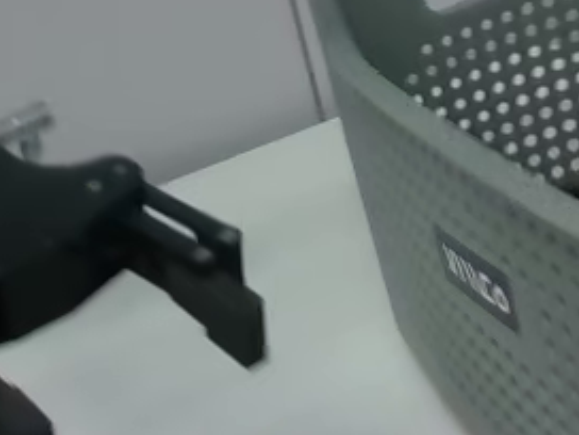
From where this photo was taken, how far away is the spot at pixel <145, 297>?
69.0 cm, roughly.
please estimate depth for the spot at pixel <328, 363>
It's 59.1 cm away.
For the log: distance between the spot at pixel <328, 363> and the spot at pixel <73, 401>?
Around 12.7 cm, point to point.
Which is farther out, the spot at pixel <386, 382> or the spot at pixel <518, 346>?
The farther one is the spot at pixel <386, 382>.
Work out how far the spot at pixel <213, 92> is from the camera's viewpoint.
Close to 84.0 cm.
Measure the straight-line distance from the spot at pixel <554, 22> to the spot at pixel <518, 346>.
I'd say 22.9 cm.
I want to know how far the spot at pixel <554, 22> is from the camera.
Roughly 60.3 cm from the viewpoint.
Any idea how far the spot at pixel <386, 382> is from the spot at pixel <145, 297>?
Around 17.4 cm, point to point.
